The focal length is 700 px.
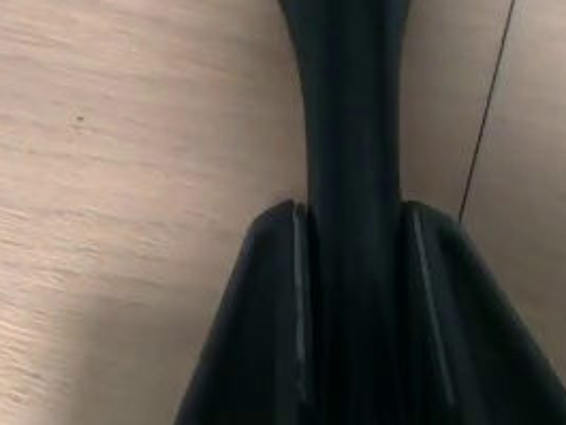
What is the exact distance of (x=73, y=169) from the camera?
5.96 inches

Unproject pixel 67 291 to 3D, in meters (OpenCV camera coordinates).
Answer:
(-0.045, 0.017, 0.145)

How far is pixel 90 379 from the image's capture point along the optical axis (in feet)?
0.458

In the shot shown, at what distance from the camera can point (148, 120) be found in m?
0.153

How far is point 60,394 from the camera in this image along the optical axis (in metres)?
0.139

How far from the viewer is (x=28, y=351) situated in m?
0.142

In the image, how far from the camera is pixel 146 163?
0.151 metres

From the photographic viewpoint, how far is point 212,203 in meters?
0.147

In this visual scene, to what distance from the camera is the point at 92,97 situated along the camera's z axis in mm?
156

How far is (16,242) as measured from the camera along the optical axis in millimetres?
148
